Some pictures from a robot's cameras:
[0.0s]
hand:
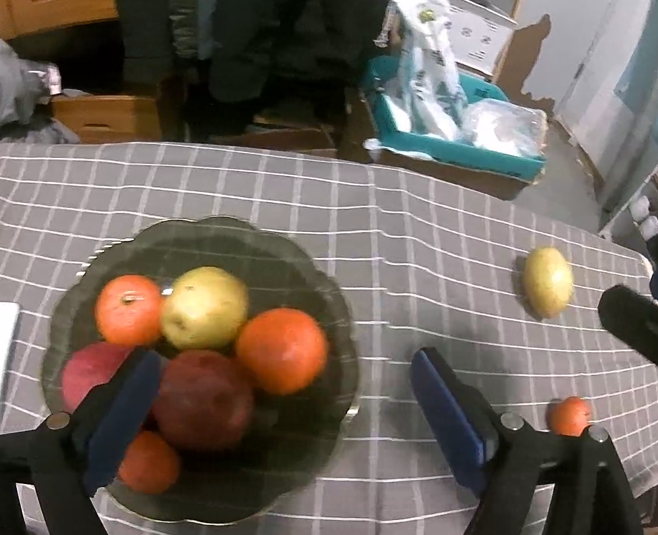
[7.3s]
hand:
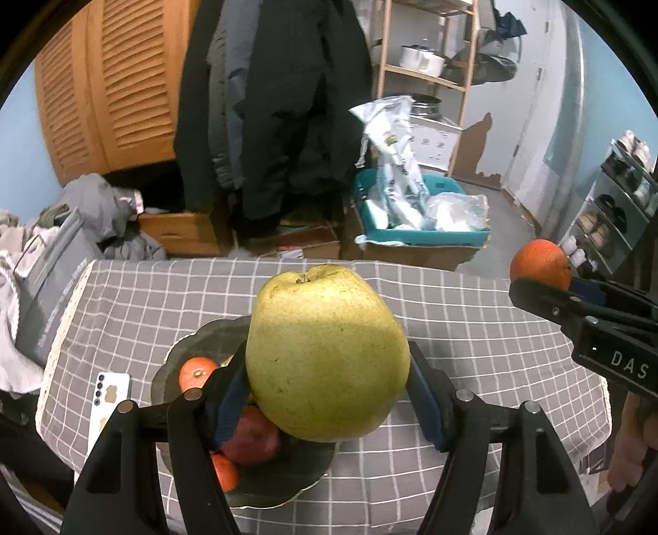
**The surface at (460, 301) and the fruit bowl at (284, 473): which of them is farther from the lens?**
the surface at (460, 301)

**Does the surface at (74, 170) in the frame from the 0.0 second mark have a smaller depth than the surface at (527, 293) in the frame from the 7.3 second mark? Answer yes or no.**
no

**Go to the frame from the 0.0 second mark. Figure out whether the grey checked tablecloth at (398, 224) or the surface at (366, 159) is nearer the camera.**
the grey checked tablecloth at (398, 224)

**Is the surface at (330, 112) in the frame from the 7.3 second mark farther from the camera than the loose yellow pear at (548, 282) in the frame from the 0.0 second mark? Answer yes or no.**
yes

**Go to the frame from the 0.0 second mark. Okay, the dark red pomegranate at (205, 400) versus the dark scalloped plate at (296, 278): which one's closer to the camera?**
the dark red pomegranate

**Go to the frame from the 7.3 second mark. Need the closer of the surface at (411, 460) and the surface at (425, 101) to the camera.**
the surface at (411, 460)

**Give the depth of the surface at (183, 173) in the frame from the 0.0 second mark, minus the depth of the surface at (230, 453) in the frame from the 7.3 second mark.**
14.4 cm

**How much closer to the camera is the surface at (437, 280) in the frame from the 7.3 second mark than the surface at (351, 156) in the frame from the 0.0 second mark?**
25.5 cm

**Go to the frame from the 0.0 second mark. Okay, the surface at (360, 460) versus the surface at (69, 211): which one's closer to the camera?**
the surface at (360, 460)

